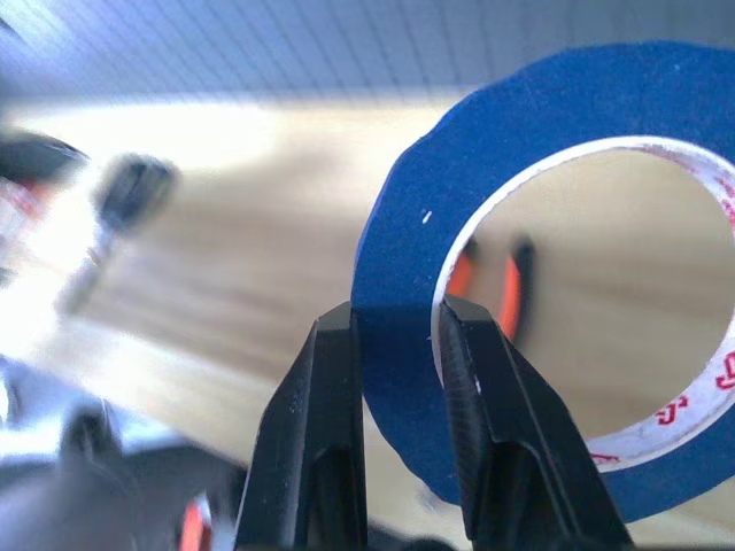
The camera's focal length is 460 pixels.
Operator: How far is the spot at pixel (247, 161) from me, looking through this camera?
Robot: roughly 39.3 centimetres
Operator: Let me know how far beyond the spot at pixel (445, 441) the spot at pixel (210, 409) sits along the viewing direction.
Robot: roughly 21.4 centimetres
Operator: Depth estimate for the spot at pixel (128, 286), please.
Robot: roughly 39.0 centimetres
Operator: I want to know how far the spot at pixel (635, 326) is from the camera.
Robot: roughly 24.0 centimetres
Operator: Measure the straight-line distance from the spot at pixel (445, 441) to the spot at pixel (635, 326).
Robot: roughly 18.8 centimetres
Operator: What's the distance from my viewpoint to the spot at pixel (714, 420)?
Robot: roughly 10.5 centimetres
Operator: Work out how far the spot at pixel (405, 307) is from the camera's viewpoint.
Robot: roughly 9.8 centimetres
